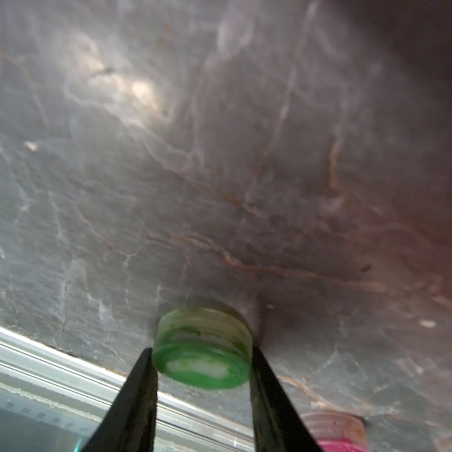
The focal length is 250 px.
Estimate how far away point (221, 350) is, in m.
0.078
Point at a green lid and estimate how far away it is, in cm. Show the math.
Location: (203, 344)
Endpoints: (155, 340), (251, 355)
Size in pixels = √((251 − 155)² + (355 − 340)²) = 97 px
Physical size ≈ 3.2 cm
Depth = focal length × physical size ÷ size in pixels = 250 × 3.2 ÷ 97 = 8.2 cm
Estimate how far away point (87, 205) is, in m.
0.062
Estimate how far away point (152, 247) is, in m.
0.068
